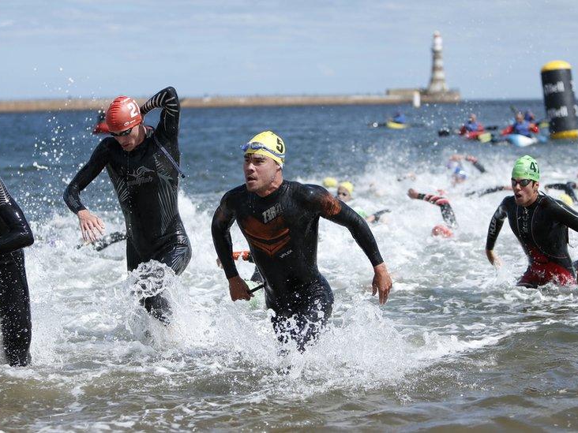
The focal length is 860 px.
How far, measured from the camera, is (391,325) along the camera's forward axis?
305 inches

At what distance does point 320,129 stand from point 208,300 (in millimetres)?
50838

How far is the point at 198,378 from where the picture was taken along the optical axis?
6282 mm

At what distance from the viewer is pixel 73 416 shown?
548cm

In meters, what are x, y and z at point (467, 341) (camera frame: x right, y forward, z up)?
(1.50, 7.17, -1.05)

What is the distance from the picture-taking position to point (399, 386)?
19.3ft

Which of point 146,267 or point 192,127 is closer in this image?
point 146,267

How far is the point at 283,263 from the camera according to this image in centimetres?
578

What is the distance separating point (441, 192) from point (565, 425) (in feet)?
35.2

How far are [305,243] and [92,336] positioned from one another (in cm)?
300

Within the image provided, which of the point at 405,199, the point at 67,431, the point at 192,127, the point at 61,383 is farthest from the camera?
the point at 192,127

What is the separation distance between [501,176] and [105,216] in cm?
1051

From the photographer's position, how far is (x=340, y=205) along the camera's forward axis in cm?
561

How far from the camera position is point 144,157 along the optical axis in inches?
265

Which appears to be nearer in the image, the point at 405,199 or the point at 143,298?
the point at 143,298

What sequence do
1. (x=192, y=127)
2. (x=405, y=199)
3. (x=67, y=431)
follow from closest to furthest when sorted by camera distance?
1. (x=67, y=431)
2. (x=405, y=199)
3. (x=192, y=127)

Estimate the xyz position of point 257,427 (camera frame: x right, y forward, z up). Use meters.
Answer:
(-0.19, 5.21, -1.28)

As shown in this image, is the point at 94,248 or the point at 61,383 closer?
the point at 61,383

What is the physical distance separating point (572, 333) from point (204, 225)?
8549 millimetres

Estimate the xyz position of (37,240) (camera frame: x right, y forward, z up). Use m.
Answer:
(-3.97, 13.50, -0.37)

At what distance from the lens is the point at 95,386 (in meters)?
6.13

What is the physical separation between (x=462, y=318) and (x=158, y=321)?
9.90ft

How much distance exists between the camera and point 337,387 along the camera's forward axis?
5853 mm
